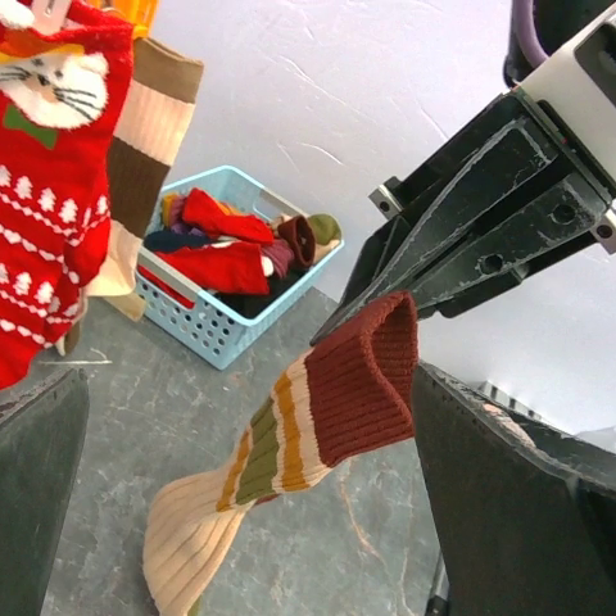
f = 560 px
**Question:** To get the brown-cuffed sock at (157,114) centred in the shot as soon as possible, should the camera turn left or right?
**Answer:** left

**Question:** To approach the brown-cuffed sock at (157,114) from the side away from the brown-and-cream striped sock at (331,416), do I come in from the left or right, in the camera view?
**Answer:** left

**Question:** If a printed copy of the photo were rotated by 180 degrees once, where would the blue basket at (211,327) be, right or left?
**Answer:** right

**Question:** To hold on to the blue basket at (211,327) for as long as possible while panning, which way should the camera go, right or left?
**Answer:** left

